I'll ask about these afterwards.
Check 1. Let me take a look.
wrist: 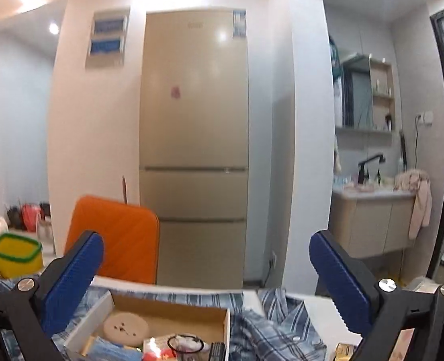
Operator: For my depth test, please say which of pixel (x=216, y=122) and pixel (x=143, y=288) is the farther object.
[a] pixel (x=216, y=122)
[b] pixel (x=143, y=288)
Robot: a
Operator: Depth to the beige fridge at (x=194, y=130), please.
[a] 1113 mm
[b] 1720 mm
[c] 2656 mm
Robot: a
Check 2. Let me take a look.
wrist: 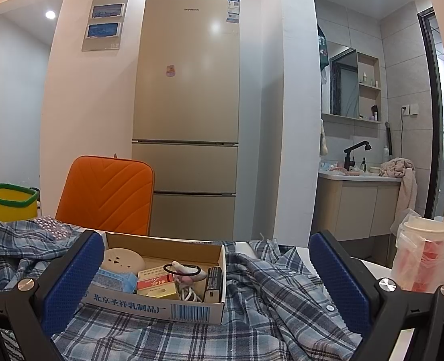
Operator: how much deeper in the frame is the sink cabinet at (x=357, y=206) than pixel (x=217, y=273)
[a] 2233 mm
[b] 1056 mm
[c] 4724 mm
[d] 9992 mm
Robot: b
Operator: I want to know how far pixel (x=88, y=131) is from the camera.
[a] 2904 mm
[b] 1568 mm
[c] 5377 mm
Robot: b
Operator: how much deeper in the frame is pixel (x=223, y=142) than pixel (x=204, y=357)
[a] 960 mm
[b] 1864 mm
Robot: a
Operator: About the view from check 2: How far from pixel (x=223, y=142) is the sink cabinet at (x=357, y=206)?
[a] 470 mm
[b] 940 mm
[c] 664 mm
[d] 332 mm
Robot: b
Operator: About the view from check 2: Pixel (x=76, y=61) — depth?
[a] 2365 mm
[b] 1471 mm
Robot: b
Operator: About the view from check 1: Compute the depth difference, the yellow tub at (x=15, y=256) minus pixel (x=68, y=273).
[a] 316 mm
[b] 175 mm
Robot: a
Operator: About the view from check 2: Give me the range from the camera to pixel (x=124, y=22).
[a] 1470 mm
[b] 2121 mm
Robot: a
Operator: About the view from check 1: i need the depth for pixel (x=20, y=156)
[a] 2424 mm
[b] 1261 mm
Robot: a
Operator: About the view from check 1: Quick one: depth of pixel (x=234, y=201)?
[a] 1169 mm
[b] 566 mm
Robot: a
